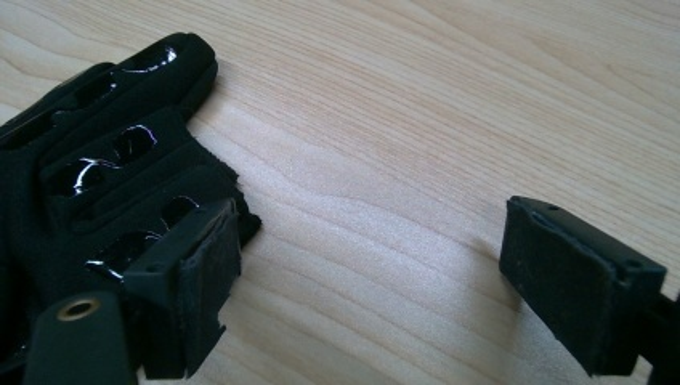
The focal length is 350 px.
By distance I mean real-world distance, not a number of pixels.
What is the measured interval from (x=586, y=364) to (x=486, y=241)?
0.159 ft

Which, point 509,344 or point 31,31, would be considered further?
point 31,31

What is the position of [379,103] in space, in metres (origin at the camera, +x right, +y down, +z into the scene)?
(0.016, -0.035, 0.136)

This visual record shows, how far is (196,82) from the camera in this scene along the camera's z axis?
130 millimetres

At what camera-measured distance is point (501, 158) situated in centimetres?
12.5

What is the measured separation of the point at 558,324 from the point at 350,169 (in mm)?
74

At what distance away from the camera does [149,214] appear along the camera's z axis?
91 mm

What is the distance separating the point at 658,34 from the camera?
0.16 meters

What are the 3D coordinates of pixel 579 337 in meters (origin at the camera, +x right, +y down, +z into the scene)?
(0.045, 0.027, 0.065)

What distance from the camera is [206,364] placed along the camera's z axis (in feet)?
0.30

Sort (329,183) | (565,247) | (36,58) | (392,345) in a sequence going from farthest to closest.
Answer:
(36,58)
(329,183)
(392,345)
(565,247)

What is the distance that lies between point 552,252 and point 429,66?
0.329ft

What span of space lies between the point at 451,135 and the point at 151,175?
0.10 meters

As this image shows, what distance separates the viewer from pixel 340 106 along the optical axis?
5.33 inches

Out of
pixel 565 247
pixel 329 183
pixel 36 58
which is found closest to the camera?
pixel 565 247

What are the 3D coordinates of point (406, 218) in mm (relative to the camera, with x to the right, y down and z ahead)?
(22, 9, 113)

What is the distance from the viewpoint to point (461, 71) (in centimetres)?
14.5

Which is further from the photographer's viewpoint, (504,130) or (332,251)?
(504,130)

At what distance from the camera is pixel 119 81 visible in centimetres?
11.9

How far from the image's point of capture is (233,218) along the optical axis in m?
0.09

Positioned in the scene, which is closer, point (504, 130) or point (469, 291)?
point (469, 291)

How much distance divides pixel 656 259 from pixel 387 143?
9.2cm

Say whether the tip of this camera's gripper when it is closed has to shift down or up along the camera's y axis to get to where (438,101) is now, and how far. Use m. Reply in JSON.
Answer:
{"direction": "up", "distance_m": 0.042}

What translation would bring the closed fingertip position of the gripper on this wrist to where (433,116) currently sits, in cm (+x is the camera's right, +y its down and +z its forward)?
(2.7, -3.6, 2.1)

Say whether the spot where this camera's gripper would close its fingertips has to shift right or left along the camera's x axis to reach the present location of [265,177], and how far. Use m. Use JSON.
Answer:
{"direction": "left", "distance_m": 0.034}

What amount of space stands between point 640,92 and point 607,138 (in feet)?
0.10

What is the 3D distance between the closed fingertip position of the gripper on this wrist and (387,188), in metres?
0.01
